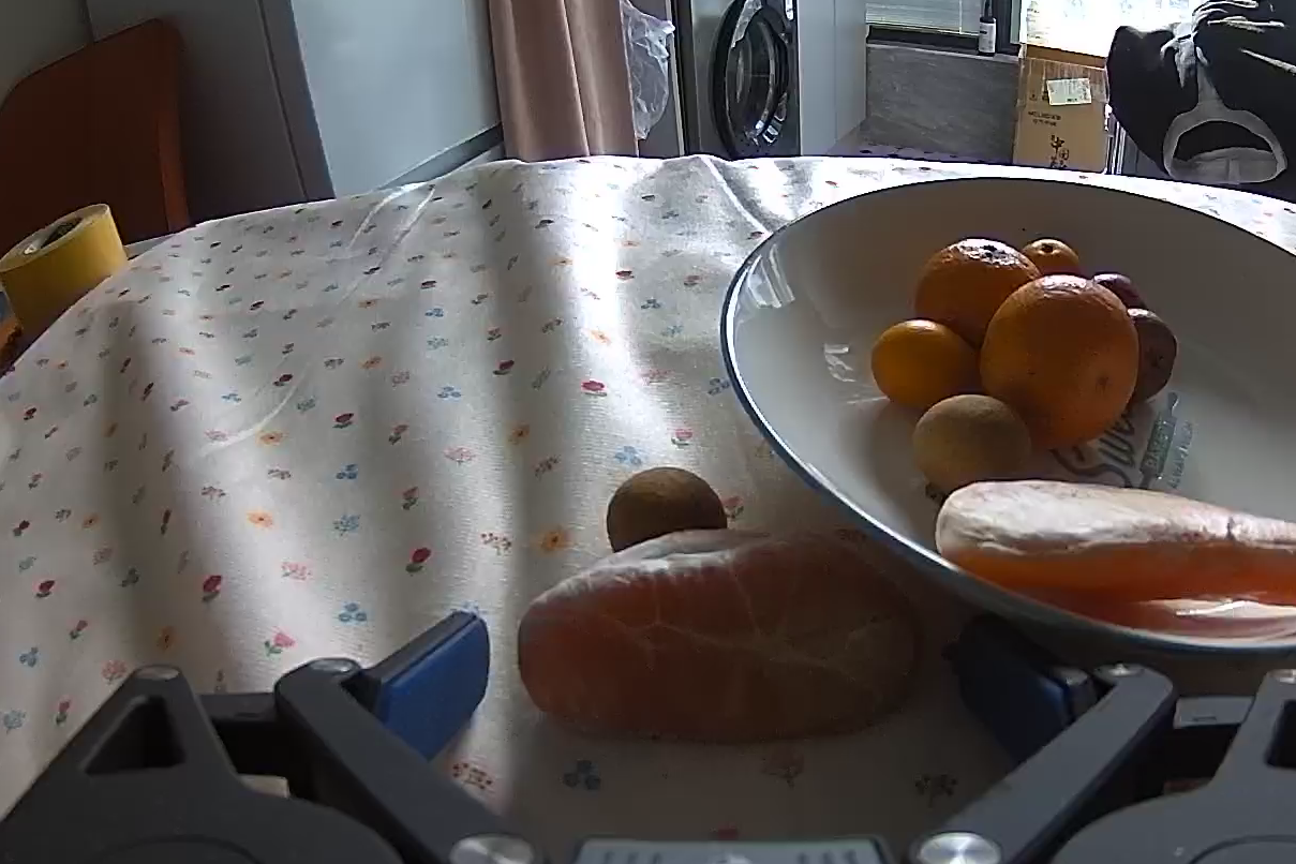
> Say right or left: which way should the yellow tape roll move to be centred horizontally in this photo?
Right.
> Horizontally, relative to the small brown fruit at (664,509), is the yellow tape roll left or right in the picture?
Left.
> Horizontally, relative to the yellow tape roll, is the white bowl at (779,318) left or right in the picture?
Right.
> Destination is the white bowl at (779,318). Moving the yellow tape roll there: closer to the camera or farther from the camera?
Closer.
> Tell me whether the peeled orange segment needs to go down or up in the image to reach the yellow tape roll.
Up.
